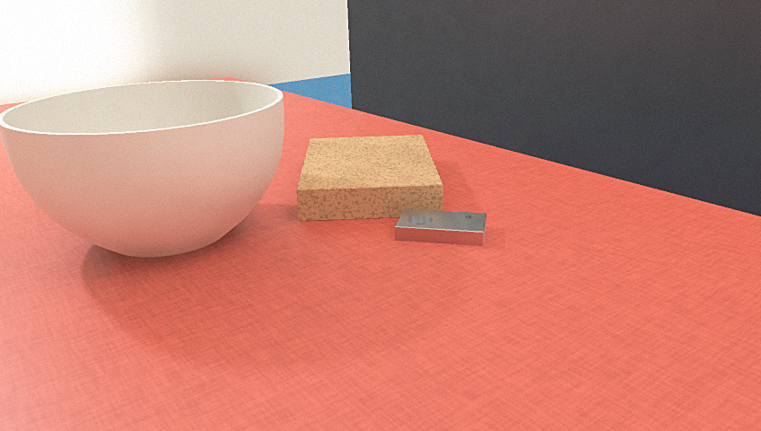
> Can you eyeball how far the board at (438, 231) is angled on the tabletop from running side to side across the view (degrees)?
Around 12 deg.
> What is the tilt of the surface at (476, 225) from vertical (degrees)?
Around 90 deg.
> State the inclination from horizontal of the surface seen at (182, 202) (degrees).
Around 68 deg.
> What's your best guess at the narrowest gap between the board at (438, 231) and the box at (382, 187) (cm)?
Around 0.8cm.
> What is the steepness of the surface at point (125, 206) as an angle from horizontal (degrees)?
Around 69 deg.
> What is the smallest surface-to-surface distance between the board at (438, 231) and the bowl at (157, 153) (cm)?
Around 9.8cm.
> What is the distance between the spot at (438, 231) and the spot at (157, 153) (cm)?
Around 20.0cm.
